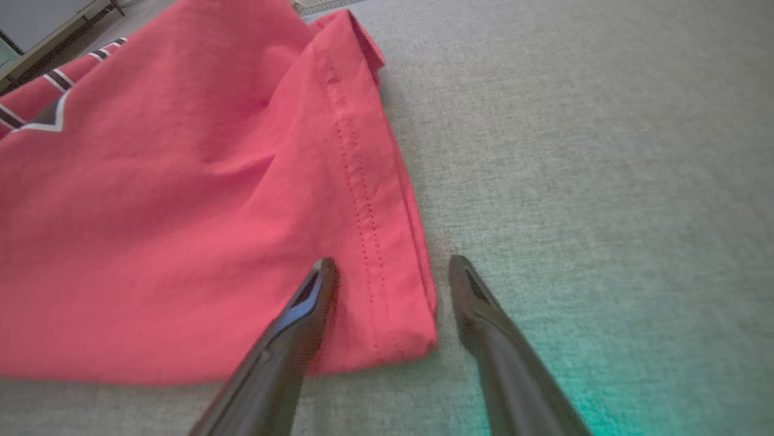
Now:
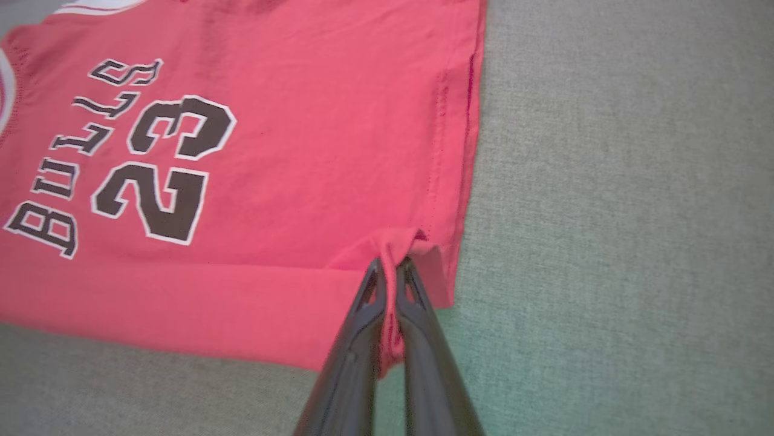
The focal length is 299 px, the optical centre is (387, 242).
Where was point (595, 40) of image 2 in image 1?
out of view
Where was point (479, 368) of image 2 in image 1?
[716, 207]
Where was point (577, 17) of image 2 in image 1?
out of view
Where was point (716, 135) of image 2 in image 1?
out of view
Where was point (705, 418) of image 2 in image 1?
out of view
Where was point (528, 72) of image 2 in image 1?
out of view
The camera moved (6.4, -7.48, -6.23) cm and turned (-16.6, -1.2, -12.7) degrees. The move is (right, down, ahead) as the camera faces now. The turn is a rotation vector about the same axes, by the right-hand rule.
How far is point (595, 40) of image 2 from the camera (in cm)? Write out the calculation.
Match in image 1: out of view, so can't triangulate
Estimated depth ≈ 20.1 cm
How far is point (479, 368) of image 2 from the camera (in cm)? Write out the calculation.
Match in image 1: (716, 207)
Lens distortion: too large to triangulate
Estimated depth ≈ 14.7 cm
